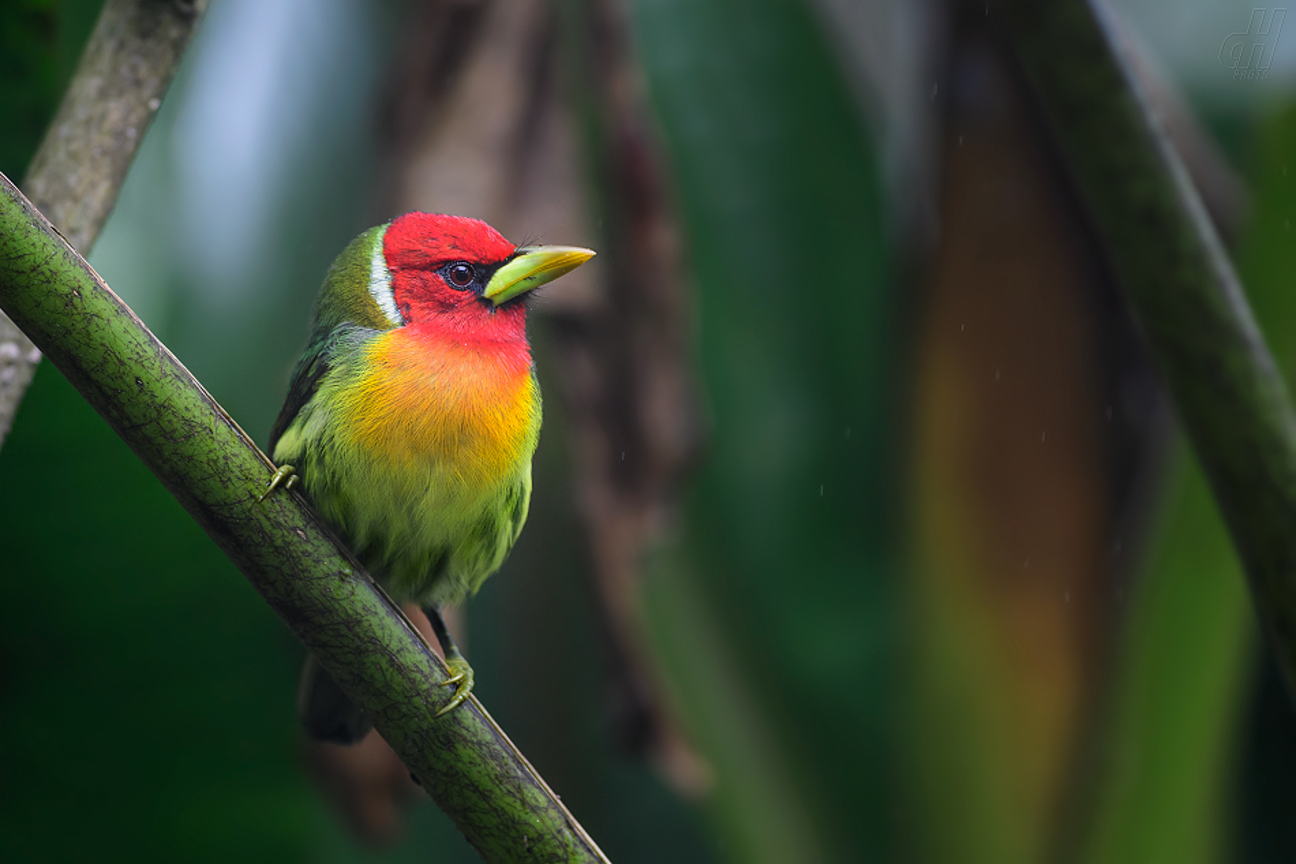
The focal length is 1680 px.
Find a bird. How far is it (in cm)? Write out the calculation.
Location: (416, 421)
Endpoints: (363, 736), (449, 216)
Span in pixels = √((449 − 363)² + (736 − 216)²) = 527 px
Real span ≈ 12.3 cm
Distance from the camera = focal length × real span / span in pixels = 1680 × 12.3 / 527 = 39.2 cm
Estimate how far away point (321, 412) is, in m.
0.39
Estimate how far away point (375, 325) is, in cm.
40.0
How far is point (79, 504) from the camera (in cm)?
46.6
